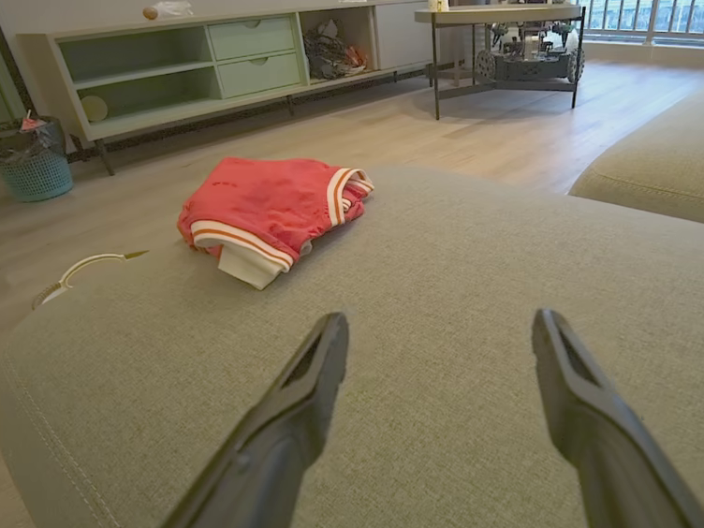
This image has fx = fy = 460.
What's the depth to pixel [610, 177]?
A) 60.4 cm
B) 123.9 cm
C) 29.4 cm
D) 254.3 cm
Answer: A)
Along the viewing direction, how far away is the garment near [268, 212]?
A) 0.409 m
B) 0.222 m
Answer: A)
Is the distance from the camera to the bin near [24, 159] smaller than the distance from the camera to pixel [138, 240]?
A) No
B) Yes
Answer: A)
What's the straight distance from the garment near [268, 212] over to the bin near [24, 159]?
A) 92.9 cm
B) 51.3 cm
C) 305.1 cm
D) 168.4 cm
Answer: D)
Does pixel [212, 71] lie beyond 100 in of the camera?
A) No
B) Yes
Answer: A)
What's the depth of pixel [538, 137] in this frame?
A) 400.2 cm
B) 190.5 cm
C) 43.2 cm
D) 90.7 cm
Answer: B)
